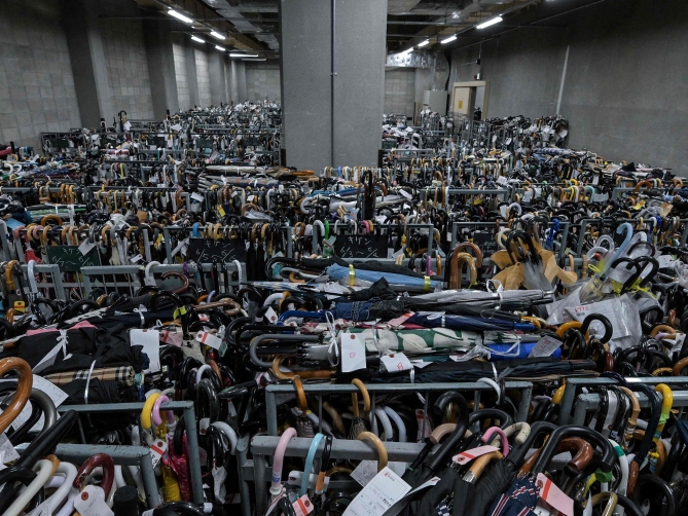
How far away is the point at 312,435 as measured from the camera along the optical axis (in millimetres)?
2154

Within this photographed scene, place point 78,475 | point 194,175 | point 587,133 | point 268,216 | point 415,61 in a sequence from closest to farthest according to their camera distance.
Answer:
point 78,475 < point 268,216 < point 194,175 < point 587,133 < point 415,61

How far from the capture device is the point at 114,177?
900 centimetres

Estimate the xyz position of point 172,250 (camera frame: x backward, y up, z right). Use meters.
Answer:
(-4.58, 0.07, -1.80)

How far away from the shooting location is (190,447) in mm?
1799

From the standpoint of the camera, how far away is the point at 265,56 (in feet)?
112

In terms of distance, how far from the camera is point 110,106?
1642 cm

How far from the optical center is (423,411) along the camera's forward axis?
7.55 ft

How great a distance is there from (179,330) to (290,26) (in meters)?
7.16

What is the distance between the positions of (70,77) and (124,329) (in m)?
16.6

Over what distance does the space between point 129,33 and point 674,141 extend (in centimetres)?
1990

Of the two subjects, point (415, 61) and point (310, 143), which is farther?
point (415, 61)

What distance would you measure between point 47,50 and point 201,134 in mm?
5306

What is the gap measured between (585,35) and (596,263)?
14.5 metres

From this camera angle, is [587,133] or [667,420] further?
[587,133]

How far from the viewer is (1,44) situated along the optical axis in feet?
38.6

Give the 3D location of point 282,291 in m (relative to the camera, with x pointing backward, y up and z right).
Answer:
(-3.17, -0.24, -0.45)

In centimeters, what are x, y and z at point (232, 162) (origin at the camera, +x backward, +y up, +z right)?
(-1005, 213, -252)

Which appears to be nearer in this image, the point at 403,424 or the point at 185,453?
the point at 185,453

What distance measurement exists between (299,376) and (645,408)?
164cm

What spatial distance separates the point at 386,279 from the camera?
3.40 m

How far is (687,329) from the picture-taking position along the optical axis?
10.2 feet

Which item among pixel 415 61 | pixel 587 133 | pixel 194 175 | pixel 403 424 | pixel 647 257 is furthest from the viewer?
pixel 415 61
